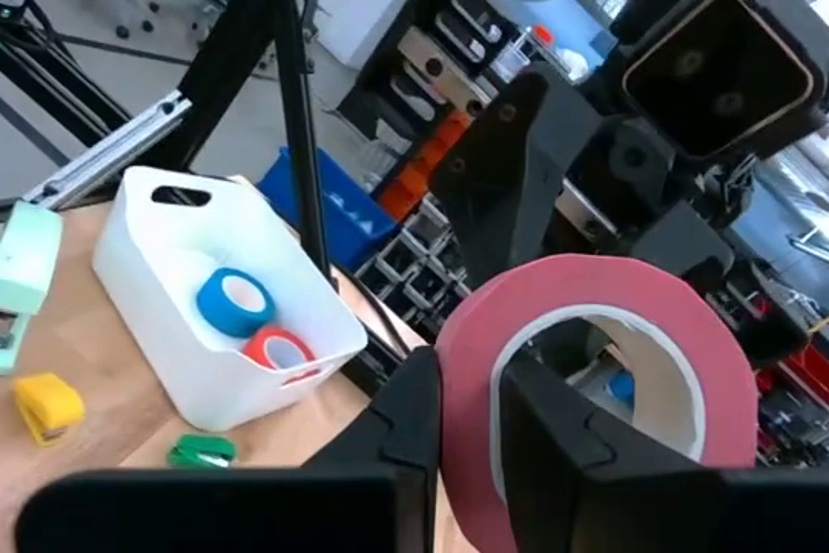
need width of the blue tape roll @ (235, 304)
61 millimeters.

